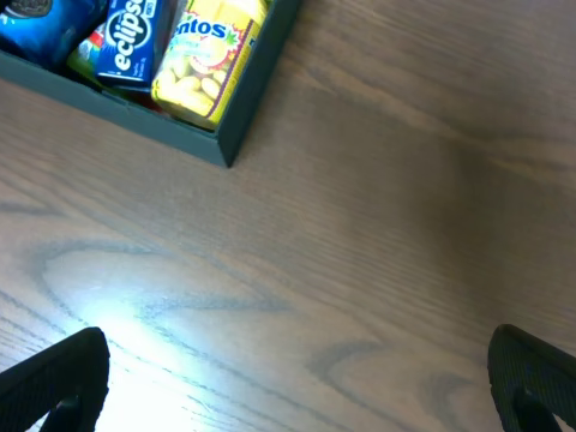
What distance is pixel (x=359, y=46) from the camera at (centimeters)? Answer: 34.0 centimetres
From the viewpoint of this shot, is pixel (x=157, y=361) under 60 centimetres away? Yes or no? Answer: Yes
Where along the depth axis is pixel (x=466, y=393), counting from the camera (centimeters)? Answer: 31.0 centimetres
